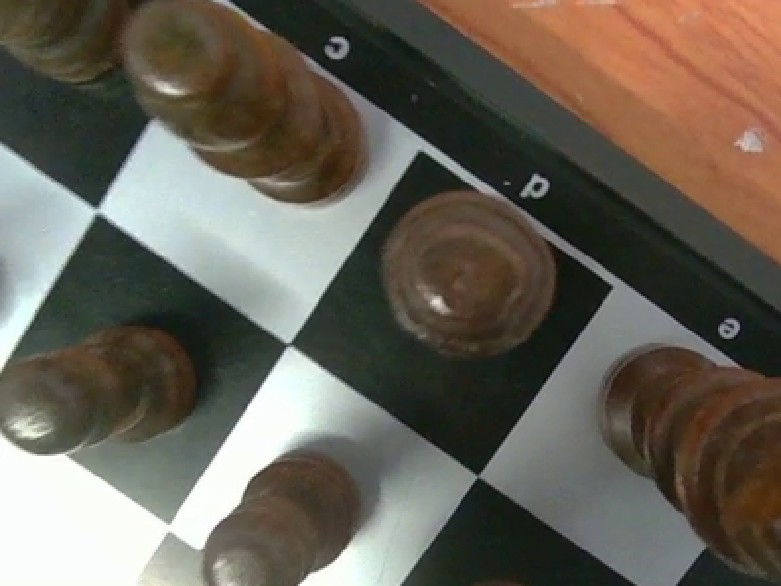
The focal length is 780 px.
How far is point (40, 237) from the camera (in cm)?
10.4
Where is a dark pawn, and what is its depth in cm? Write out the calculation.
Pixel: (121, 385)
Opposite edges: (78, 345), (109, 439)
Size in the image = √((109 - 78)² + (439 - 345)²) = 99 px
True size ≈ 1.1 cm
Depth = focal length × true size / size in the image = 780 × 1.1 / 99 = 8.7 cm
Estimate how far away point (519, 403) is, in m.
0.106
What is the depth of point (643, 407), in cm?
8.7
